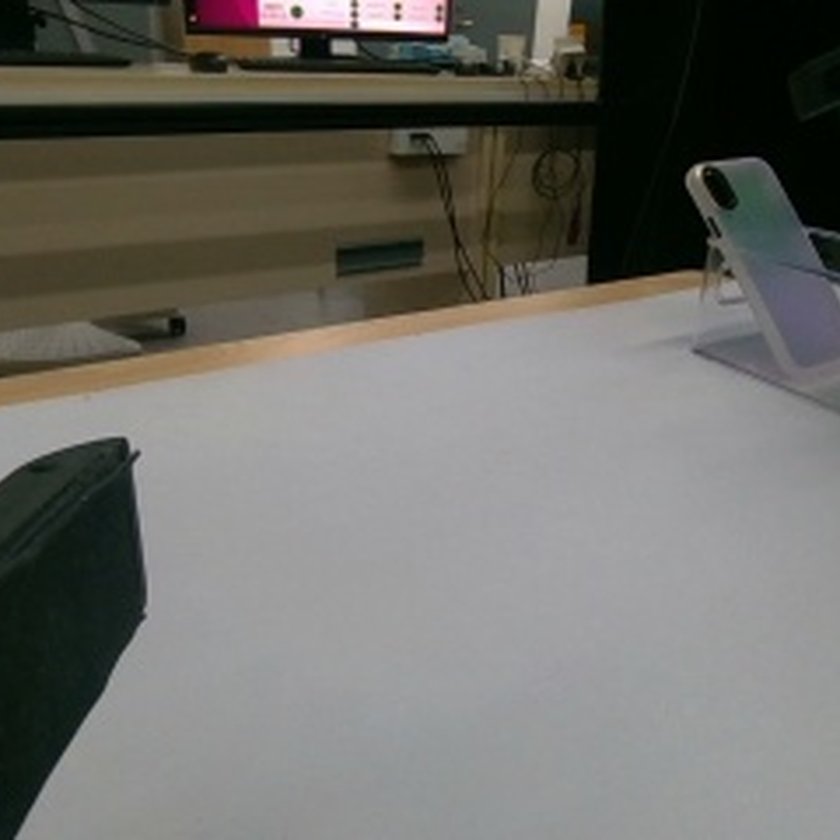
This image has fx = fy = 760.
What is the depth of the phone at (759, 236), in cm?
47.7
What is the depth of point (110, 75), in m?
1.195
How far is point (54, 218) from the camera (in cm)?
128.8
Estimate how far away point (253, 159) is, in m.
1.408
